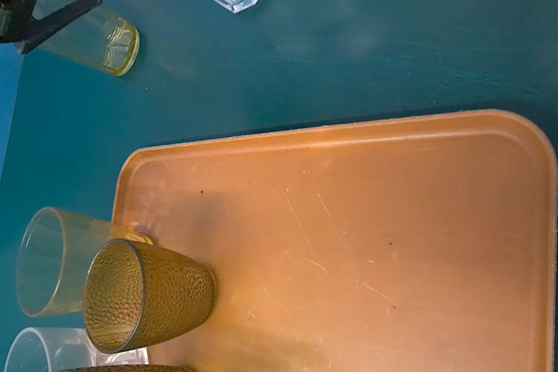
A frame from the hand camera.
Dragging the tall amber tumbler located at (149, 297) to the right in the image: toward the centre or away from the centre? toward the centre
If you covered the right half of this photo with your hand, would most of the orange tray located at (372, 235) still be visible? no
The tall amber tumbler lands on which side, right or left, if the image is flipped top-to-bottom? left
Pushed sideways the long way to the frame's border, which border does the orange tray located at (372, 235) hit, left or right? left
